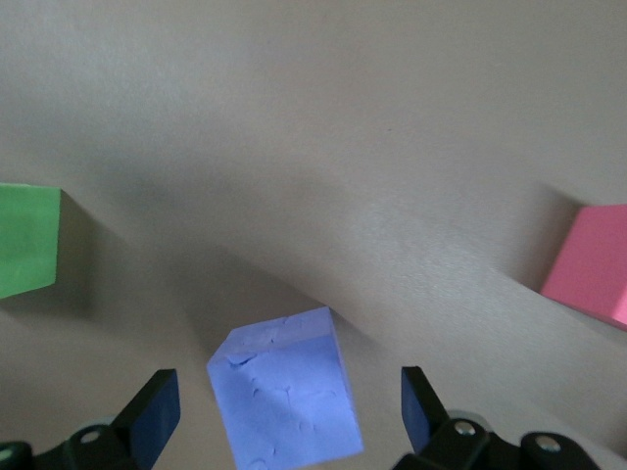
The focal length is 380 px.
* **depth to pixel 434,260:** 23.2 centimeters
* **depth at pixel 305,411:** 17.6 centimeters
* **closer: pixel 603,198 or pixel 317,412:** Pixel 317,412
